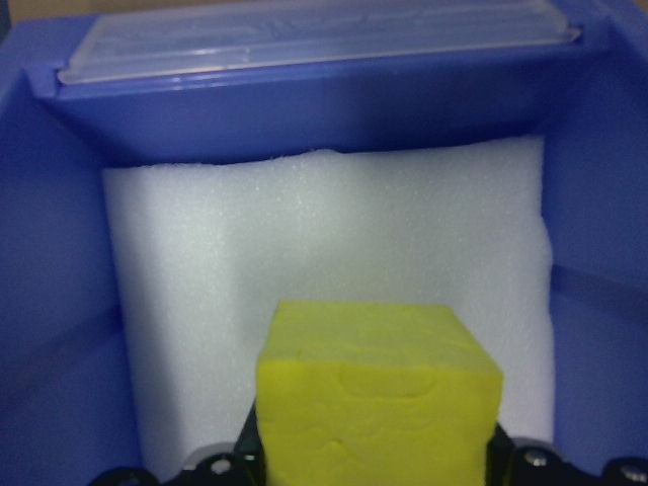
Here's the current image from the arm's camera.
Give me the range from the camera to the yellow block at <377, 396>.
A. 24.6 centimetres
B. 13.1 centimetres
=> B.
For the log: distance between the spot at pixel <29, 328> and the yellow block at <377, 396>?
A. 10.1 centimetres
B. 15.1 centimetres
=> A.
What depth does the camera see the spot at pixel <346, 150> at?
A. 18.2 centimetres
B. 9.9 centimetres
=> A.
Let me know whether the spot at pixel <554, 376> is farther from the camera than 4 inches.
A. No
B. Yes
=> B.
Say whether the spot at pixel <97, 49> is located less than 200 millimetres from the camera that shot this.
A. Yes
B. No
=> A.
